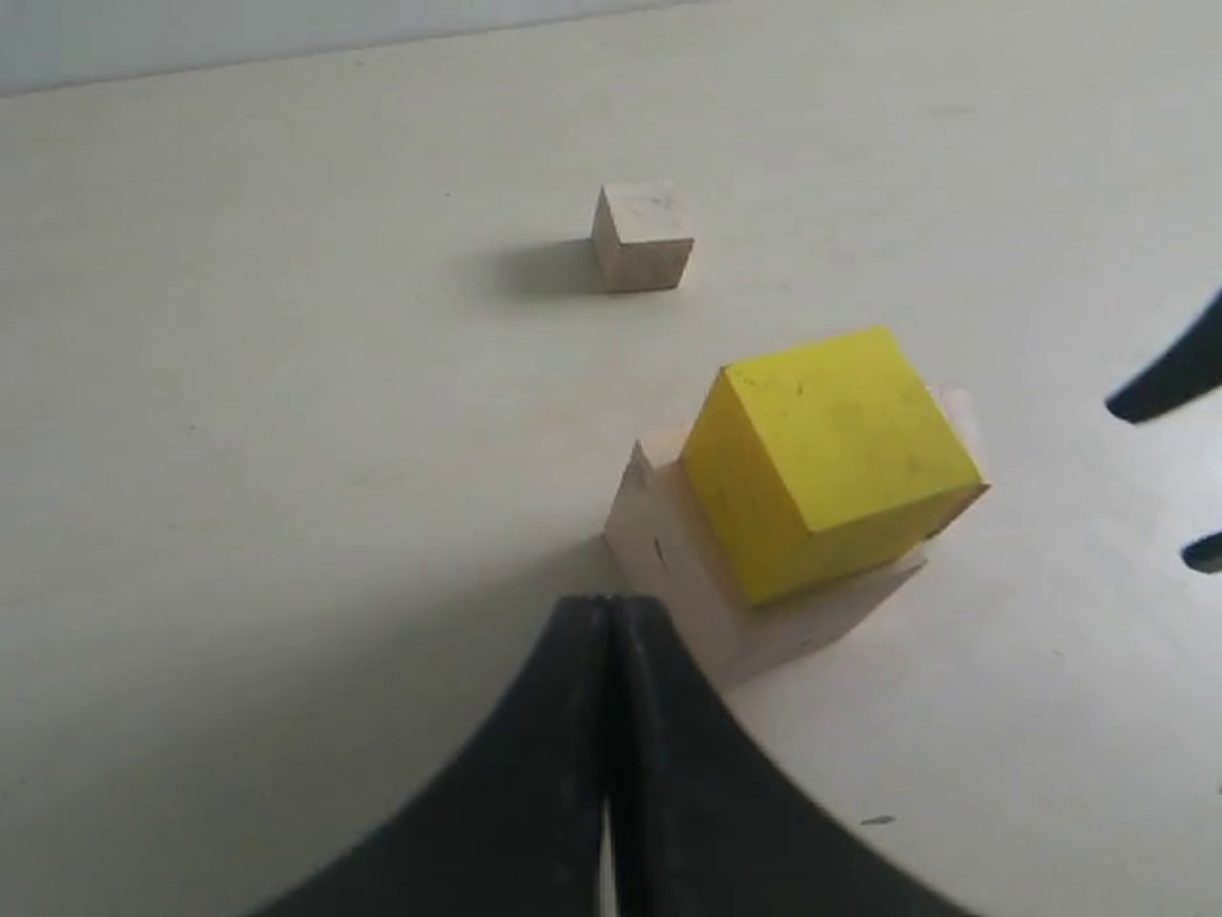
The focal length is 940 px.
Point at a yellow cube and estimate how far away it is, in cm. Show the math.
Location: (825, 463)
Edges: (706, 512), (937, 403)
Apparent size = sqrt((937 - 706)^2 + (512 - 403)^2) = 255 px
Real size ≈ 8.1 cm
Depth = focal length * real size / apparent size = 940 * 8.1 / 255 = 29.9 cm
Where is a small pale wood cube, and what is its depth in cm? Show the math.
Location: (642, 234)
Edges: (640, 185), (645, 291)
Apparent size = sqrt((645 - 640)^2 + (291 - 185)^2) = 106 px
Real size ≈ 5.3 cm
Depth = focal length * real size / apparent size = 940 * 5.3 / 106 = 47.0 cm
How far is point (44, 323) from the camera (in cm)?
41.9
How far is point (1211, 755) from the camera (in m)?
0.392
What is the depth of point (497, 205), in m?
0.500
